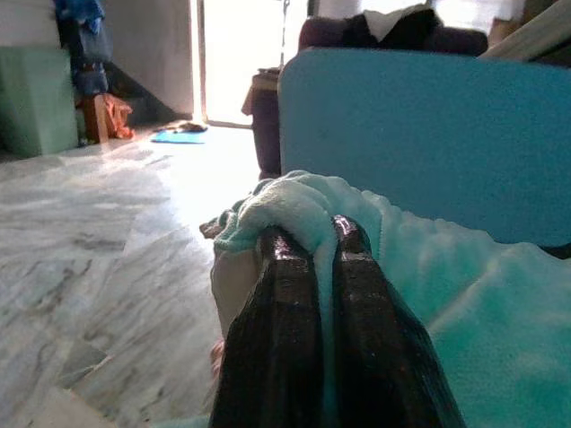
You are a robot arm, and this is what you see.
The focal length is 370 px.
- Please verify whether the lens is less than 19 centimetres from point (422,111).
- No.
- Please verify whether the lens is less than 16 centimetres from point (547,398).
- Yes.
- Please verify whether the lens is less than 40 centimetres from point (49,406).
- No.
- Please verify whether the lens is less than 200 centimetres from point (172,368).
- Yes.
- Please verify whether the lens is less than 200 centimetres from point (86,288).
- Yes.
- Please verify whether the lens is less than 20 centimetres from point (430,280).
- Yes.
